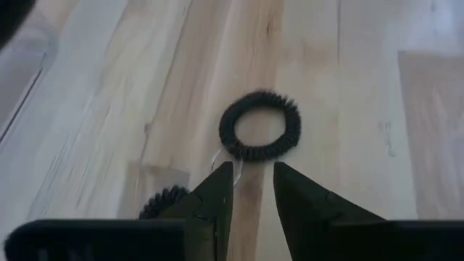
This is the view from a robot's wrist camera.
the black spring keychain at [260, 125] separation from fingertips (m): 0.049
